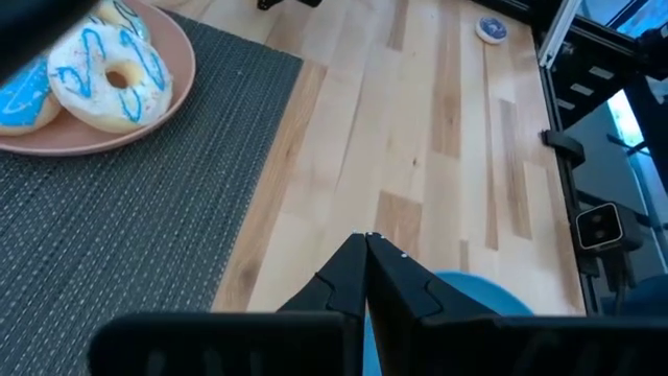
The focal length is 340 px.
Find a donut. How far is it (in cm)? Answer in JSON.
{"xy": [110, 77], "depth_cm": 25.8}
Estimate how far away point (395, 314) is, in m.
0.070
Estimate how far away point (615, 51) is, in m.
0.598
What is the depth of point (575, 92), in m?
0.672
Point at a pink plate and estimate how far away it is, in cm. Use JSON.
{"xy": [68, 137], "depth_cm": 26.5}
